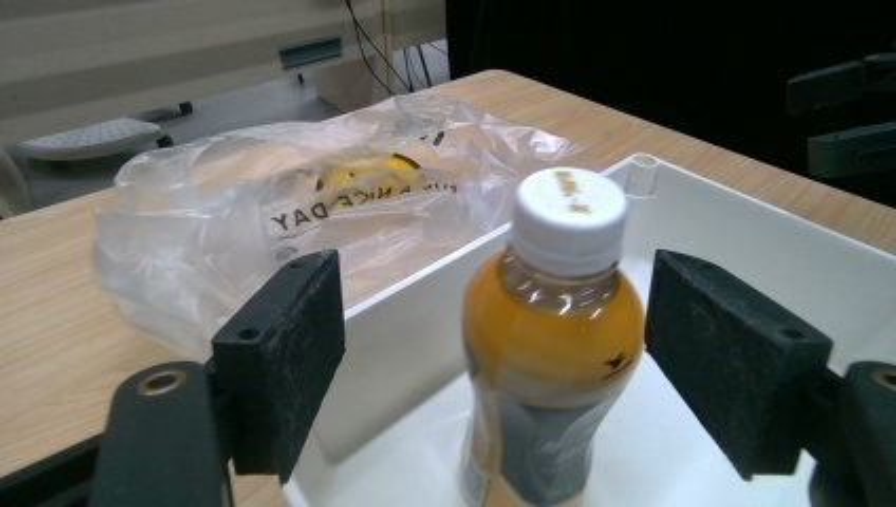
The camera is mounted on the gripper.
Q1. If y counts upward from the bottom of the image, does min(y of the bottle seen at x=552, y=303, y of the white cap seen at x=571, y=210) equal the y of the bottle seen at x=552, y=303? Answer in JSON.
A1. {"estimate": "yes"}

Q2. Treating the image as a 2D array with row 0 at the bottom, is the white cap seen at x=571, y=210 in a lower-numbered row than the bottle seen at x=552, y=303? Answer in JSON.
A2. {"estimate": "no"}

